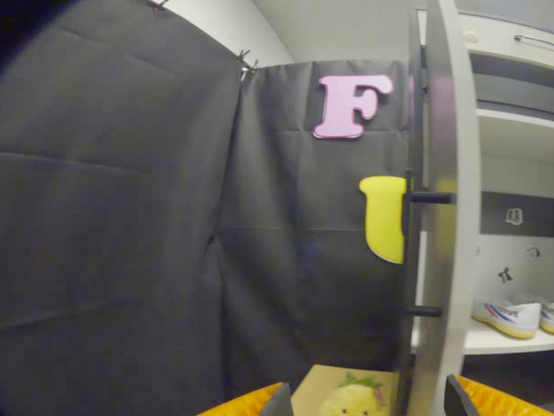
pixel (522, 301) z distance from camera:
48.2 cm
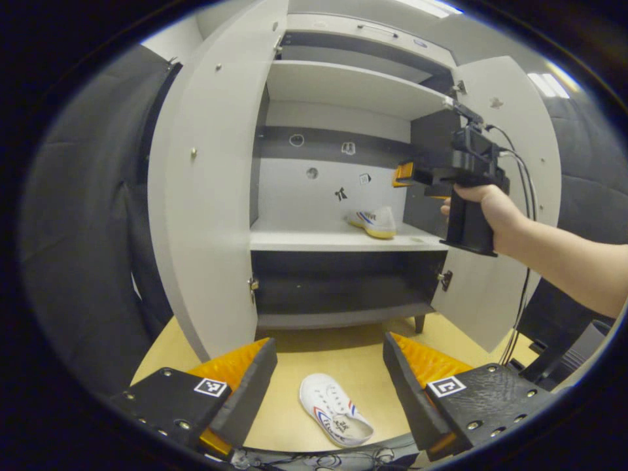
pixel (241, 117) z distance from camera:
25.9 cm
